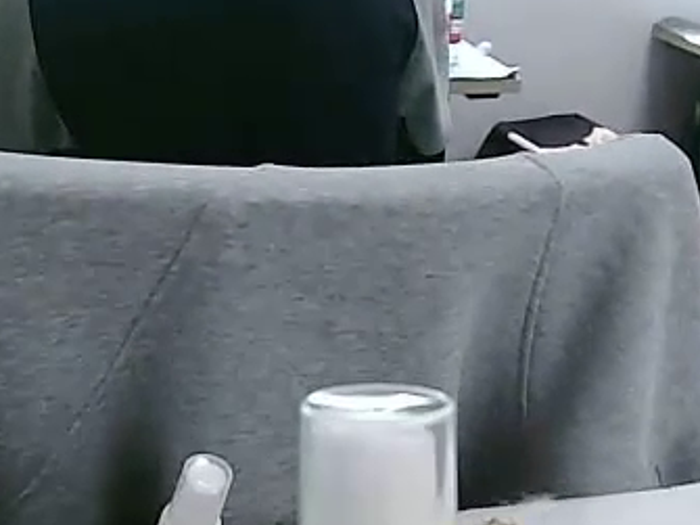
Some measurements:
Question: Which of the point at (157, 206) or the point at (370, 469) is the shorter distance from the camera?
[A] the point at (157, 206)
[B] the point at (370, 469)
Answer: [B]

Question: What's the distance from my viewpoint to the point at (7, 42)?
[A] 53 cm
[B] 82 cm
[C] 125 cm
Answer: [B]

Question: Are the camera and the point at (272, 344) separated by more than 85 cm?
[A] Yes
[B] No
Answer: [B]

Question: Tell me if the point at (237, 515) is beyond 30 cm from the camera.
[A] No
[B] Yes
Answer: [B]

Question: Out of the point at (9, 42) and the point at (508, 517), which is closer in?
[A] the point at (9, 42)
[B] the point at (508, 517)
Answer: [B]

Question: what's the real distance the point at (237, 515) to the point at (272, 344)
[A] 10 cm
[B] 22 cm
[C] 47 cm
[D] 5 cm
Answer: [A]

Question: how far is the point at (7, 42) from the point at (370, 469) in real life
[A] 41 cm
[B] 21 cm
[C] 79 cm
Answer: [C]

